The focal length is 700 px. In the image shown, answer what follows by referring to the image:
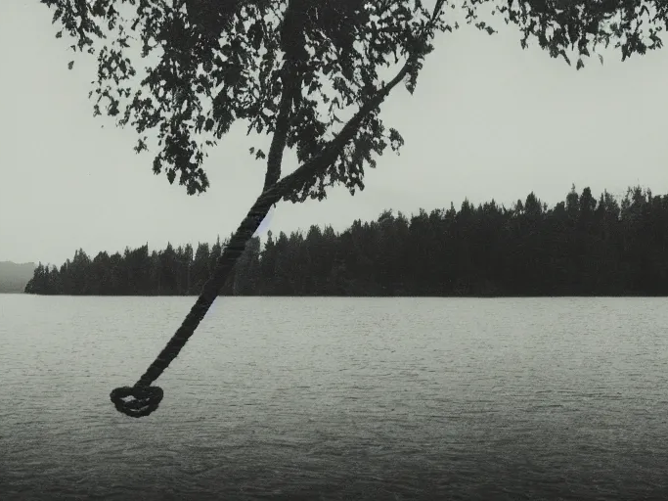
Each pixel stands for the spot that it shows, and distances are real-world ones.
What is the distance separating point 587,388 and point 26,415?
21.8 meters

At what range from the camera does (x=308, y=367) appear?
125ft

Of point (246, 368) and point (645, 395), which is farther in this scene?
point (246, 368)

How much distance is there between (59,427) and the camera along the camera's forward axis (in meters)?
20.7

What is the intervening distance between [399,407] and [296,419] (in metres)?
4.12

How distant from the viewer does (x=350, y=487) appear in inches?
566

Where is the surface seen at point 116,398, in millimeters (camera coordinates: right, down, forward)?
(-2299, 1567, 7246)

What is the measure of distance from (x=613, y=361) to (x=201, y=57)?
37.7 metres

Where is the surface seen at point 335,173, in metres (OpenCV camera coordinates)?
(0.02, -0.91, 8.21)

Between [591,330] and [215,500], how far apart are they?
198 ft

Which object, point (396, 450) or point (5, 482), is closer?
point (5, 482)

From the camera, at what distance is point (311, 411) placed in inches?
941

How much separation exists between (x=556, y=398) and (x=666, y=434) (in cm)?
691

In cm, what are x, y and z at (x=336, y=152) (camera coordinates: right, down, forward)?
(2, -95, 675)

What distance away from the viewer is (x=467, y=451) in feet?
58.0

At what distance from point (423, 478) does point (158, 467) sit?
6.10m

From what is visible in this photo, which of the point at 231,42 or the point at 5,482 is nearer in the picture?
the point at 231,42

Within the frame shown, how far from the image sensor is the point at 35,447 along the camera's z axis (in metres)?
17.8

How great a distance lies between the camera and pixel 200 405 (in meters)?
25.1

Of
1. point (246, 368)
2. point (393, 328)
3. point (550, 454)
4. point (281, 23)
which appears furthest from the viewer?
point (393, 328)

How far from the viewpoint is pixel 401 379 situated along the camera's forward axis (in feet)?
107

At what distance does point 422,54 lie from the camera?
7.48 m

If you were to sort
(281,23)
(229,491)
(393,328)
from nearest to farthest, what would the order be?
1. (281,23)
2. (229,491)
3. (393,328)
